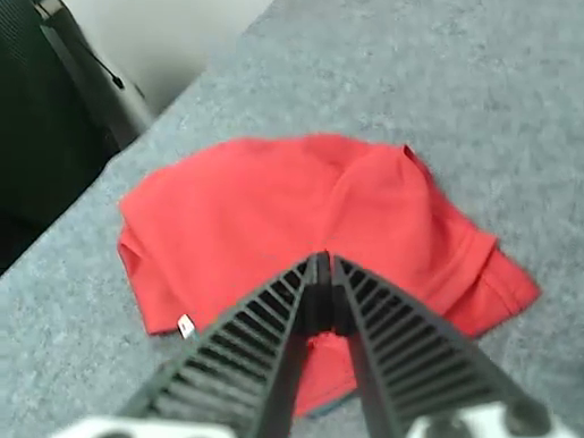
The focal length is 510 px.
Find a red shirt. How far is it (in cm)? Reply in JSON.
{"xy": [262, 213], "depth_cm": 28.6}
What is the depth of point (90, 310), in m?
0.35
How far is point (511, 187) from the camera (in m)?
0.31
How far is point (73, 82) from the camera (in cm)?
53.6
